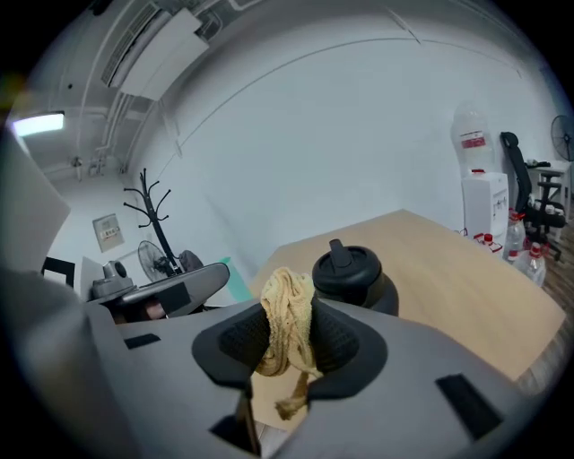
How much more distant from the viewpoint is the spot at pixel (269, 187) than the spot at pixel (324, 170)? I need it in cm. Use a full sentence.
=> Subtracting the depth of the spot at pixel (324, 170) from that of the spot at pixel (269, 187) gives 15.7cm.
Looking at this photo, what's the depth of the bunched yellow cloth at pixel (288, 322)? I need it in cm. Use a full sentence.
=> Along the camera's viewing axis, the bunched yellow cloth at pixel (288, 322) is 9.1cm out.
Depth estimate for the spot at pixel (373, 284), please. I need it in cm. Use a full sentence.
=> Looking through the camera, the spot at pixel (373, 284) is about 13.9cm away.
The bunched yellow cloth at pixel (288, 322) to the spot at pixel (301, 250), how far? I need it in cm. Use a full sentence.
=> The vector from the bunched yellow cloth at pixel (288, 322) to the spot at pixel (301, 250) has a length of 83.4cm.
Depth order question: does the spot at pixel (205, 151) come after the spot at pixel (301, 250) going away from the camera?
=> Yes
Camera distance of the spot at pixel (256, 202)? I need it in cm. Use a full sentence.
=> The distance between the lens and the spot at pixel (256, 202) is 117.3cm.
